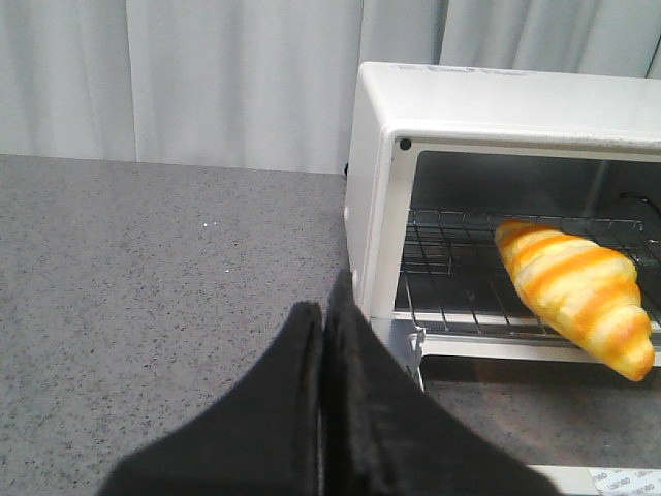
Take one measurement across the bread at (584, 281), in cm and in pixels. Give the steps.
Actual span ≈ 6.8 cm
Opposite edges: (553, 328), (607, 248)
Span in the image = √((607 − 553)² + (328 − 248)²) = 97 px
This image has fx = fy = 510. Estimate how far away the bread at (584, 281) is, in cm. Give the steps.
Distance from the camera = focal length × actual span / span in the image = 510 × 6.8 / 97 = 35.8 cm
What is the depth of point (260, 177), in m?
0.743
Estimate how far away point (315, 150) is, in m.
0.759
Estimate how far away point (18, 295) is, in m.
0.469
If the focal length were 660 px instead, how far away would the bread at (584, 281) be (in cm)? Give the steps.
Distance from the camera = focal length × actual span / span in the image = 660 × 6.8 / 97 = 46.3 cm
